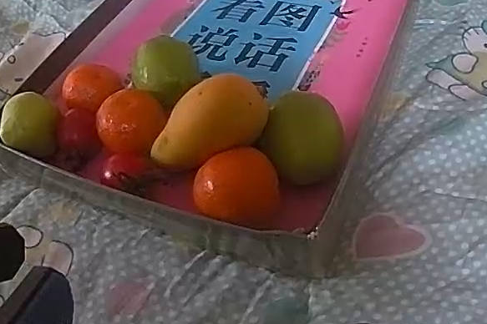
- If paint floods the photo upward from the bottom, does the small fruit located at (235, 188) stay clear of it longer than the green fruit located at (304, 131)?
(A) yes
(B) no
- B
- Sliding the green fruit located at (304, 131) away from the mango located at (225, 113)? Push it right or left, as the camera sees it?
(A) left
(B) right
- B
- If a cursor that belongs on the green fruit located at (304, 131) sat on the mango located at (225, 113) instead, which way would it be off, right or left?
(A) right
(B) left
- B
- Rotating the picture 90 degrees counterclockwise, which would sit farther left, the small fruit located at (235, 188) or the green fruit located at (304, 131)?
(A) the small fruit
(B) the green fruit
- B
